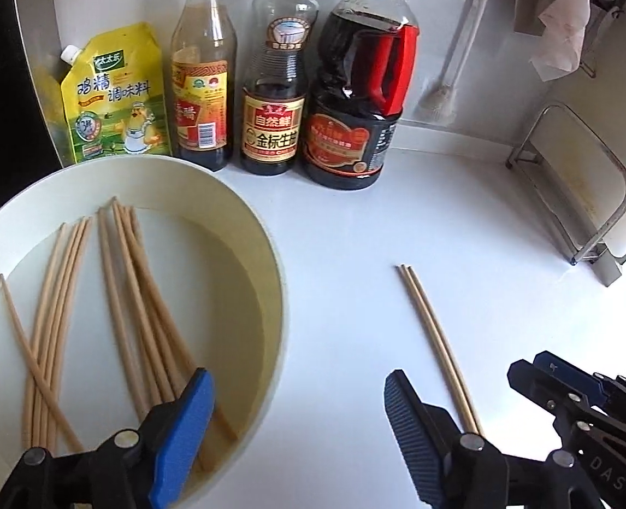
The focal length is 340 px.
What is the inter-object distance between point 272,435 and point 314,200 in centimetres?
24.3

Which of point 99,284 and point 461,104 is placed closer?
point 99,284

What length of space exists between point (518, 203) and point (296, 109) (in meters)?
0.37

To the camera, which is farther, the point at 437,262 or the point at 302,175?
the point at 302,175

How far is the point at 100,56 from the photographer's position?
268 millimetres

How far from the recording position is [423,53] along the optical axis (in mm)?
360

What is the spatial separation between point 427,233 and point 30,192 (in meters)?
0.41

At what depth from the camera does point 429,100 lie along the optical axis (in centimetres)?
41.5

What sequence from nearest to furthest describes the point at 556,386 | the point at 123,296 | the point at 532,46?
the point at 556,386 → the point at 123,296 → the point at 532,46

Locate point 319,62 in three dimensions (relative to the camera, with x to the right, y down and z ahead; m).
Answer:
(0.009, -0.200, 0.307)

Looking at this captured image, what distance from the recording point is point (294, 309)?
0.28 metres

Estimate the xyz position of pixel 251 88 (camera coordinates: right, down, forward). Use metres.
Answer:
(-0.059, -0.167, 0.302)

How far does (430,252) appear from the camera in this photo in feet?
1.14

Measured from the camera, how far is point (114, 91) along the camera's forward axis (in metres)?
0.30

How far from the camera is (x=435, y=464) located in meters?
0.07

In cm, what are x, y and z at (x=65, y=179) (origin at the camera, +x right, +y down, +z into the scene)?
(-22.0, -7.4, 23.5)

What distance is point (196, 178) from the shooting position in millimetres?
255

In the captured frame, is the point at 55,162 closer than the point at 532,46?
Yes

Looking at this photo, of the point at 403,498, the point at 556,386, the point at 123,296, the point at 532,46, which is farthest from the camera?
the point at 532,46

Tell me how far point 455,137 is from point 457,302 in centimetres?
28.5

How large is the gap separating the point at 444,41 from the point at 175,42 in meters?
0.32

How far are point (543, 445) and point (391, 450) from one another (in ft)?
0.56

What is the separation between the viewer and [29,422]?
150mm
